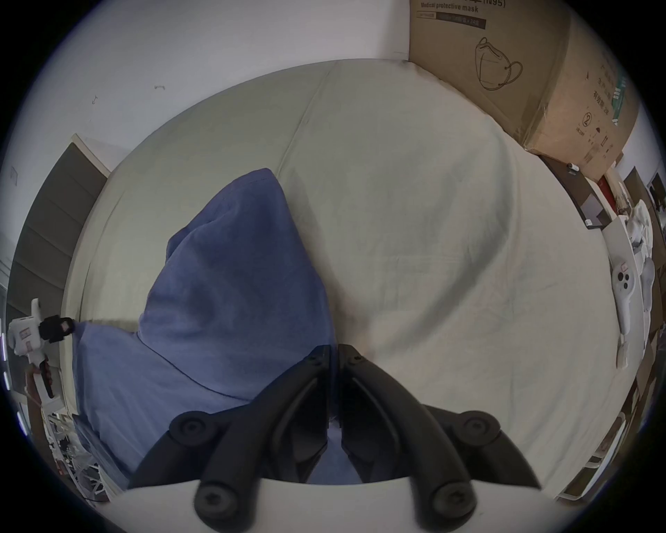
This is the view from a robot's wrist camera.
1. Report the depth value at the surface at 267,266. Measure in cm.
14.4 cm
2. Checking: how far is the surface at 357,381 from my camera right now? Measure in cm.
7.1 cm
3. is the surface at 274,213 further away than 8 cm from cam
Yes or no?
yes
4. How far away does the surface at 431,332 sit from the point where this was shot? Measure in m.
0.116 m
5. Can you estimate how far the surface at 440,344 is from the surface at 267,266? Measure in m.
0.136 m
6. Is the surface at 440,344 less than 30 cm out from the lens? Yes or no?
yes
